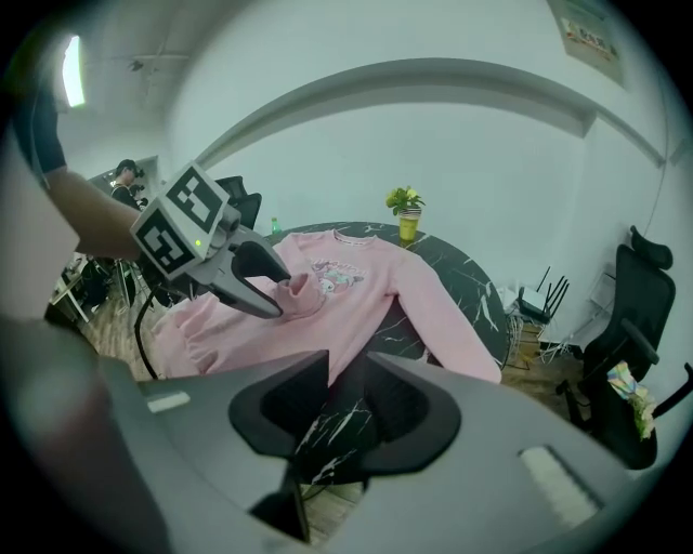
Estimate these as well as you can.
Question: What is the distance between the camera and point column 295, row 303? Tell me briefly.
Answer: Maybe 23.1 centimetres.

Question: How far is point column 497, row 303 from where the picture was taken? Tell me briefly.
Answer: 25.1 centimetres or so.

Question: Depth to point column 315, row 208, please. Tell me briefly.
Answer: Estimated at 111.3 centimetres.

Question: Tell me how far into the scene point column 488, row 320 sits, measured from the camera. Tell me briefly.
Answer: Estimated at 22.2 centimetres.

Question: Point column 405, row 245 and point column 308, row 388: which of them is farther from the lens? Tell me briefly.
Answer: Point column 405, row 245 is the more distant one.

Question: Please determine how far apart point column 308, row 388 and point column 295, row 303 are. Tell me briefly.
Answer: It comes to 16.6 centimetres.

